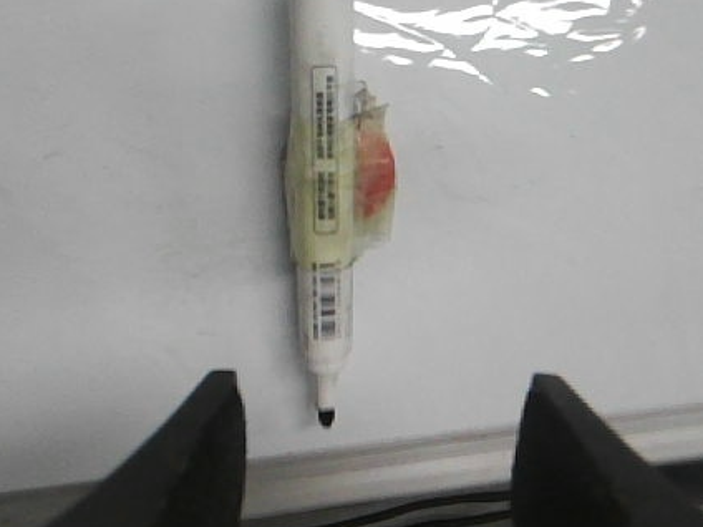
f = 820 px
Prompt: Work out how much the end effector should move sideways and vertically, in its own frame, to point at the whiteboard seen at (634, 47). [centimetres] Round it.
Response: 7cm right, 3cm up

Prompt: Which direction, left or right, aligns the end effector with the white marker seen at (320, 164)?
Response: left

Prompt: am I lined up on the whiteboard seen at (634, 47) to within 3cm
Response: nope

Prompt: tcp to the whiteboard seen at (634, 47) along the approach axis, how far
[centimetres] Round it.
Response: 13cm

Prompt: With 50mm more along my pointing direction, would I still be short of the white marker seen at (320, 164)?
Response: yep

